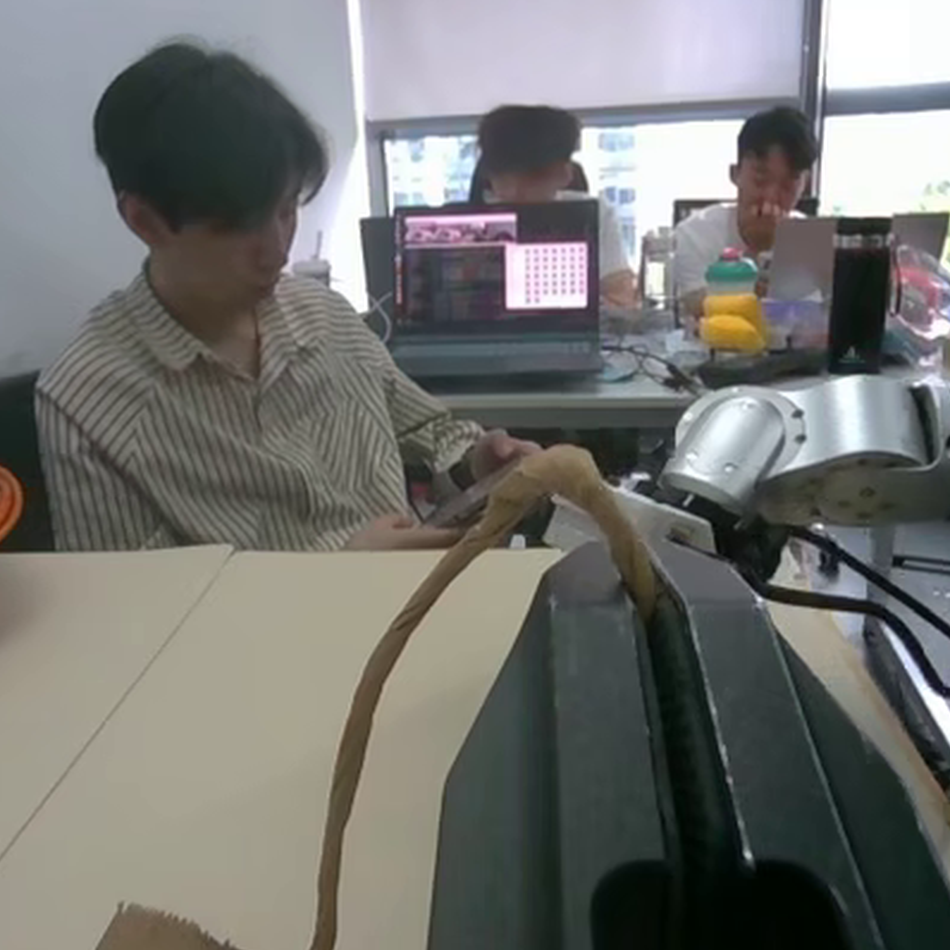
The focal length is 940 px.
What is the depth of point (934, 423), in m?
0.383
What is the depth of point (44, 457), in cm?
87.6
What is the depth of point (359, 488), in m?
1.011
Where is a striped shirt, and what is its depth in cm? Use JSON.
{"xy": [170, 449], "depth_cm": 90.2}
